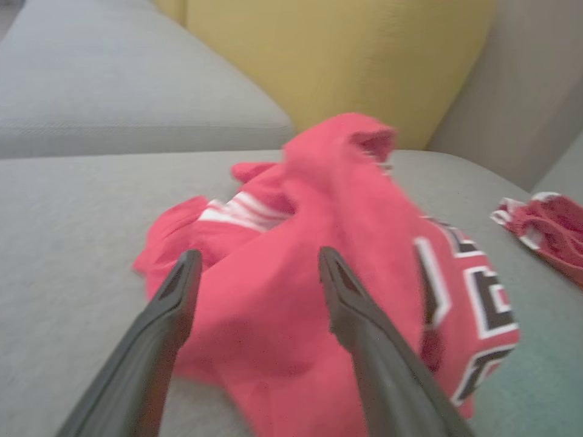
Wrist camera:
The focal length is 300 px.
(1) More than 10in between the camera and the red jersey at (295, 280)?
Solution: No.
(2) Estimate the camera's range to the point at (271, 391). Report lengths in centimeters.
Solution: Approx. 12.8cm.
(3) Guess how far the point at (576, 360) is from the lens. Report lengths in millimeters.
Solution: Approx. 244mm.
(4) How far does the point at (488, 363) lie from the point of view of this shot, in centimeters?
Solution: Approx. 11.5cm.
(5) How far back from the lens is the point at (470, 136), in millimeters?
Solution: Approx. 688mm.
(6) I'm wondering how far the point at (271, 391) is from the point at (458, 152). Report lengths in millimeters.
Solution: Approx. 731mm.
